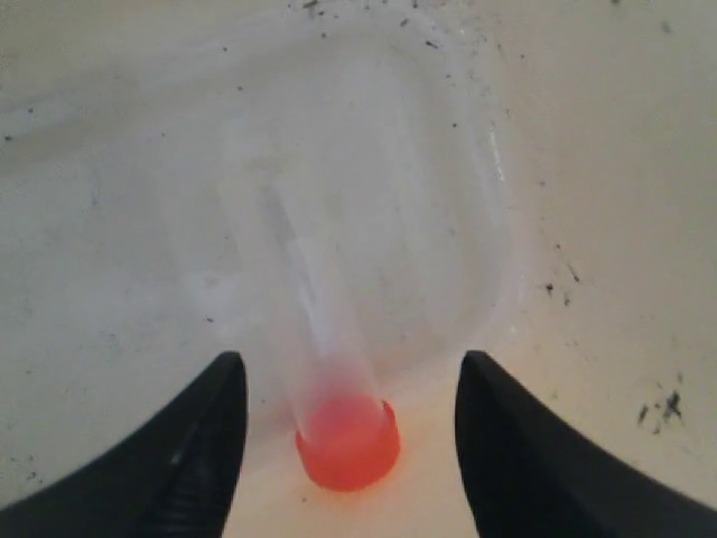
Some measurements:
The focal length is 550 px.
**what depth is the tube at (335,381) at
Round it.**
19 cm

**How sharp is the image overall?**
The image is rather soft and hazy, with little fine detail.

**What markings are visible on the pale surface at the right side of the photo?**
Scattered dark specks

**Which is the far one, the spot at (425,257) or the spot at (667,361)?**
the spot at (425,257)

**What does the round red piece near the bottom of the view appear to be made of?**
It appears to be made of plastic.

**Check whether the spot at (475,376) lies at a greater depth than the spot at (356,516).**
no

